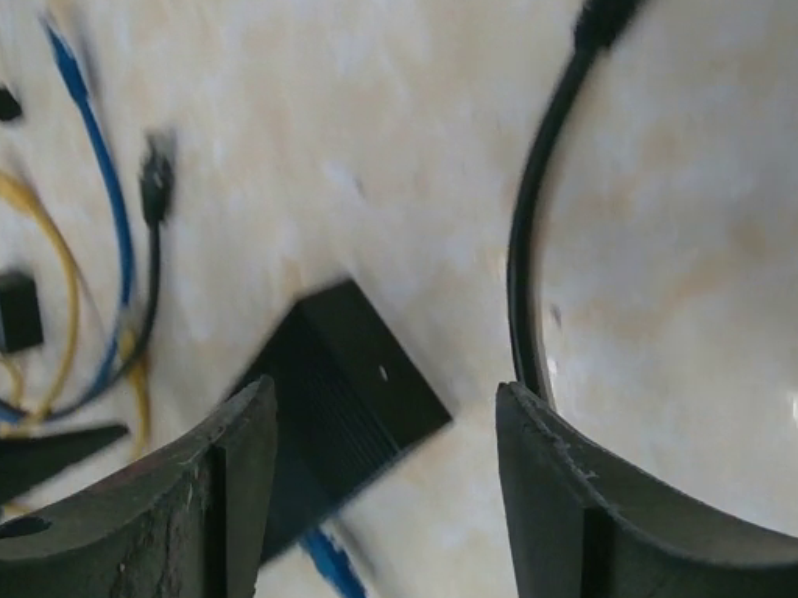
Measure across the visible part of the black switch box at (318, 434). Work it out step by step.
Real size ≈ 6.3 cm
Opposite edges: (258, 355), (360, 488)
Apparent size = √((360 - 258)² + (488 - 355)²) = 168 px
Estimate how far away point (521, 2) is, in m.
0.18
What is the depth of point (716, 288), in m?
0.17
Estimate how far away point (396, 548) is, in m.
0.27
